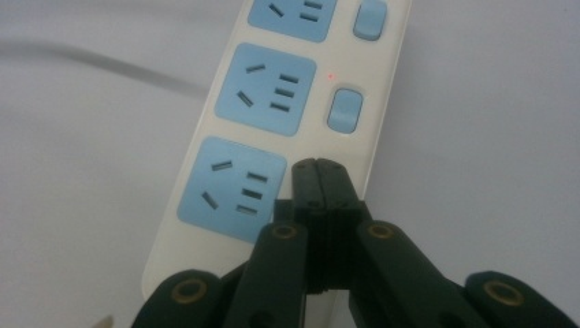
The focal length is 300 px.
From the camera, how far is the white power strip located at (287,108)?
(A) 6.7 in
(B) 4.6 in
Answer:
(B) 4.6 in
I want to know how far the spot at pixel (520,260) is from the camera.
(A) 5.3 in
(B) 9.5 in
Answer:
(A) 5.3 in
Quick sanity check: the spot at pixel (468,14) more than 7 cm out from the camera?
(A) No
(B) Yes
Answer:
(B) Yes
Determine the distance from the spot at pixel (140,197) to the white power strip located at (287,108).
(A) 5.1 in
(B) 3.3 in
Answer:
(B) 3.3 in
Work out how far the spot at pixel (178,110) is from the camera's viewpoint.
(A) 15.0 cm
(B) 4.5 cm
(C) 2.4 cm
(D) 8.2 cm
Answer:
(A) 15.0 cm
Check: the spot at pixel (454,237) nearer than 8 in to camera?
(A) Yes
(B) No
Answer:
(A) Yes
